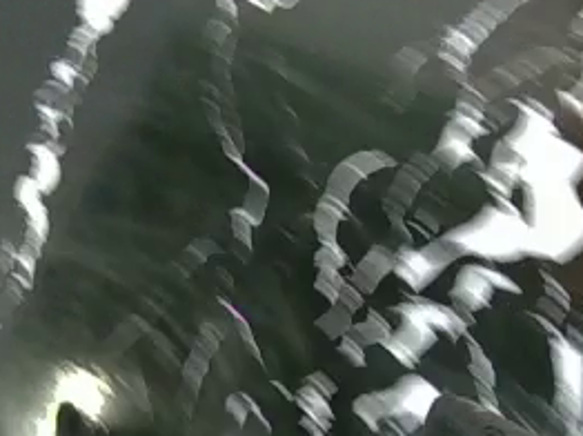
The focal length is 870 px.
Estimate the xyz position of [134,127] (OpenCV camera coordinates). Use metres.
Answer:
(-0.042, -0.024, 0.232)

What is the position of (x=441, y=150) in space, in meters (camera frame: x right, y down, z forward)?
(0.039, -0.017, 0.236)

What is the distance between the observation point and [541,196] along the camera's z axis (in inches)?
9.24

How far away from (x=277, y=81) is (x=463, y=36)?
5.1 centimetres

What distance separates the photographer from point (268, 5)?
0.794 feet

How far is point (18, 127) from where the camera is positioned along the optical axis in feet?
0.753

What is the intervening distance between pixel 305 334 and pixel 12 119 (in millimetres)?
97

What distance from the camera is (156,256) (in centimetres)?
22.4

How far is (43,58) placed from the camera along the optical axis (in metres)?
0.234

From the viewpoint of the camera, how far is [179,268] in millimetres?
224

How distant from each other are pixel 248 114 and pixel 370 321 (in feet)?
0.208

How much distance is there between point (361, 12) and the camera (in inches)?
9.57

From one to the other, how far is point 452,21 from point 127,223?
0.102 meters

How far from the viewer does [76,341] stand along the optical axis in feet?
0.714

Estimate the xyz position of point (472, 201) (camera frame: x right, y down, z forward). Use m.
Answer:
(0.046, -0.004, 0.233)

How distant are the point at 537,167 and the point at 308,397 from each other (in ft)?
0.278

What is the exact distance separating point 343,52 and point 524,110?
1.95 inches

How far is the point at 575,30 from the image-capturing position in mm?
246
